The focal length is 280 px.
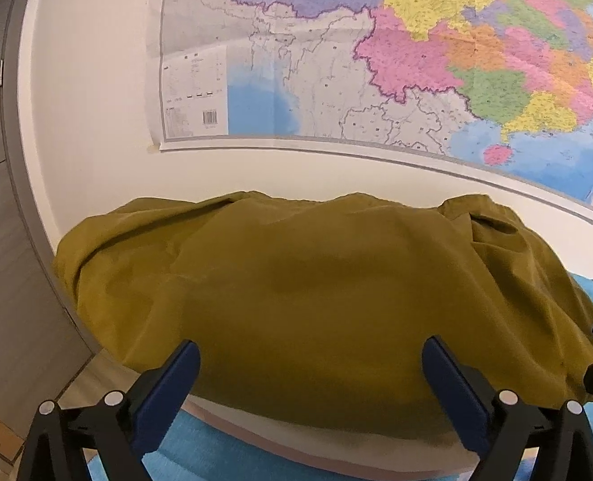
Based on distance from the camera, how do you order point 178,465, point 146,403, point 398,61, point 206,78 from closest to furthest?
point 146,403 < point 178,465 < point 398,61 < point 206,78

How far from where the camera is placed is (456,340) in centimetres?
10.9

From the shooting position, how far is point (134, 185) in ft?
1.639

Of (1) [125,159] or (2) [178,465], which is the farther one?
(1) [125,159]

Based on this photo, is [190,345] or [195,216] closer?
[190,345]

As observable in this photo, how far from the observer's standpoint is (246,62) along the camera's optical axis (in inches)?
12.35

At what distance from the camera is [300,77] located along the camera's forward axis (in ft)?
0.990

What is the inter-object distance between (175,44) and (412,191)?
42.5 centimetres

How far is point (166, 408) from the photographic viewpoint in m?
0.071

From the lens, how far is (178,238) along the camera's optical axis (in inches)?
9.54

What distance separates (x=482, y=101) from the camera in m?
0.232

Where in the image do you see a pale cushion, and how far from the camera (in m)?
(335,451), 0.117 m

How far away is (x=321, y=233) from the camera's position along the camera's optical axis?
20.8 cm

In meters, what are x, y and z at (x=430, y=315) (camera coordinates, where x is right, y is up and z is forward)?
(0.069, -0.038, 0.125)

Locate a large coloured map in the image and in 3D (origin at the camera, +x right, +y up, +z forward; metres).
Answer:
(421,57), at (0.138, 0.212, 0.239)

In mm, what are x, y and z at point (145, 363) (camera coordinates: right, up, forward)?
(-90, -70, 133)

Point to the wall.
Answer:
(98, 89)

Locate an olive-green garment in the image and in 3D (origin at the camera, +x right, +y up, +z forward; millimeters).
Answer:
(318, 295), at (12, -31, 155)

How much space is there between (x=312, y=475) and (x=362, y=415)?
0.094m

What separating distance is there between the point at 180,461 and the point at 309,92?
15.72 inches

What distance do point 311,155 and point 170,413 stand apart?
1.078 ft
